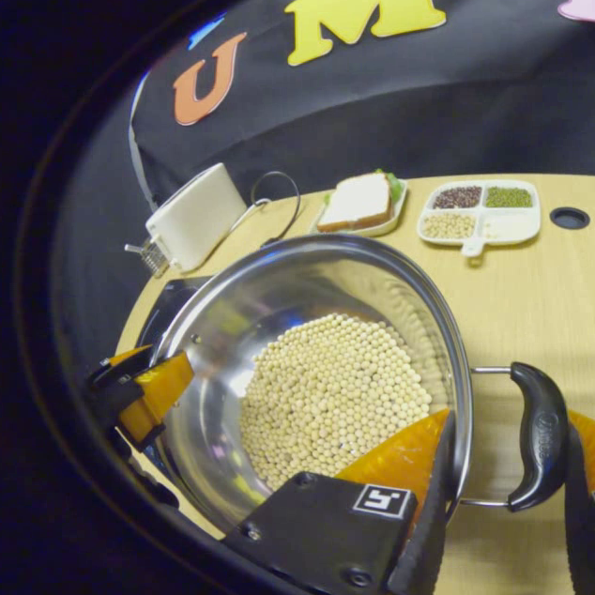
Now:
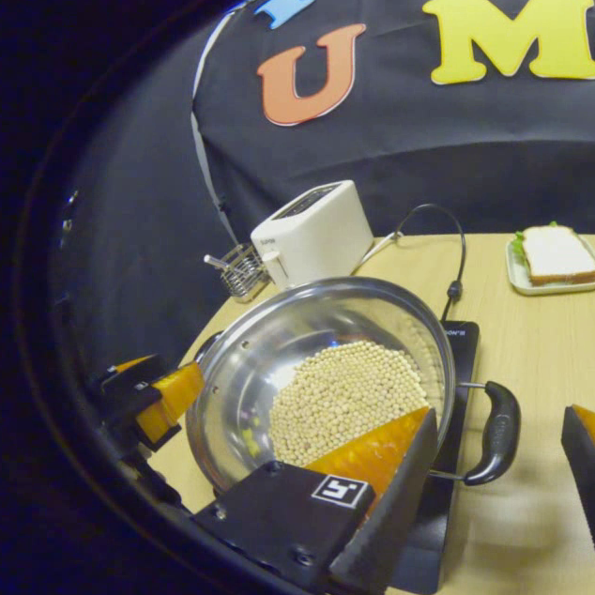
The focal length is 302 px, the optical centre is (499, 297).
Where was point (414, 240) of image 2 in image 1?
[273, 205]
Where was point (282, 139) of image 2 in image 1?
[188, 136]
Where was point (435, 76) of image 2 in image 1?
[291, 59]
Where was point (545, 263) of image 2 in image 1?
[339, 211]
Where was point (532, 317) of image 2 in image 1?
hidden
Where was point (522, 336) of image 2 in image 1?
hidden
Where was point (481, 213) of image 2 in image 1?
[336, 172]
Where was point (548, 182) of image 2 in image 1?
[396, 133]
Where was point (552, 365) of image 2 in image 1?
hidden
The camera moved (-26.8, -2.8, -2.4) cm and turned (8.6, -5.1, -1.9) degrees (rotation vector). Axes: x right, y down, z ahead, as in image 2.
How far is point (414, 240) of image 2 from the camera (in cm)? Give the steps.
Same point in image 1: (273, 205)
Lens distortion: too large to triangulate
Depth by eye ≈ 60.1 cm
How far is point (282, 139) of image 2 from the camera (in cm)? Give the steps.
Same point in image 1: (188, 136)
Lens distortion: too large to triangulate
Depth by eye ≈ 47.5 cm
